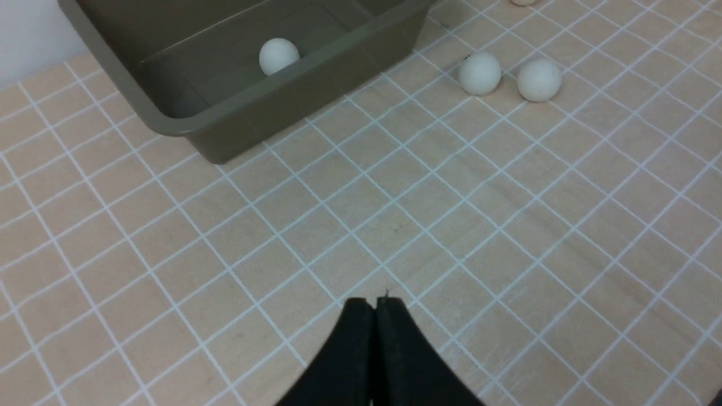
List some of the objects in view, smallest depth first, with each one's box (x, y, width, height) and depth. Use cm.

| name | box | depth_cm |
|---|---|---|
| white ball | [517, 58, 45, 44] | 47.5 |
| white ball | [459, 52, 43, 44] | 47.7 |
| white ball | [259, 38, 41, 38] | 48.6 |
| dark gray plastic bin | [58, 0, 374, 164] | 52.2 |

